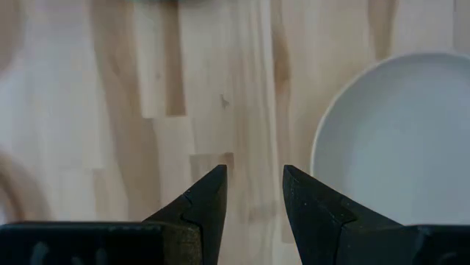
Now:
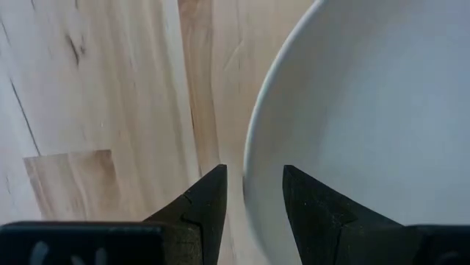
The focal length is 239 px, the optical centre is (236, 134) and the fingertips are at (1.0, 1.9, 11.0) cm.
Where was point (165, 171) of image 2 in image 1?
[261, 171]
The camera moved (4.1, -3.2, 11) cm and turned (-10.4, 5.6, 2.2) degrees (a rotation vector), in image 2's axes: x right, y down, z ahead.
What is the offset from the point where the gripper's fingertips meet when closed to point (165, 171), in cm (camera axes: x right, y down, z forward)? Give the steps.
Same point in image 1: (261, 171)
Lens distortion: small
Without the rotation = (261, 171) rotated by (10.4, -5.6, -2.2) degrees = (238, 127)
Parallax in x = 238 − 165 = 73 px
Pixels from centre = 238 − 236 = 2 px
Depth = (focal length × move right − pixels from centre × move ahead) ÷ parallax = (239 × 4.1 − 2 × 11) ÷ 73 = (979.9 − 22) ÷ 73 = 957.9 ÷ 73 = 13.1 cm
Right of the camera = (x − centre x) × depth ÷ focal length = (165 − 236) × 13.1 ÷ 239 = -3.9 cm
Down from the camera = (y − centre y) × depth ÷ focal length = (171 − 134) × 13.1 ÷ 239 = 2.0 cm
Offset = (right, down, depth) − fingertips = (-3.9, 2.0, 13.1) − (1.0, 1.9, 11.0) = (-4.9, 0.1, 2.1) cm
Would closing now pinch that exact spot? no
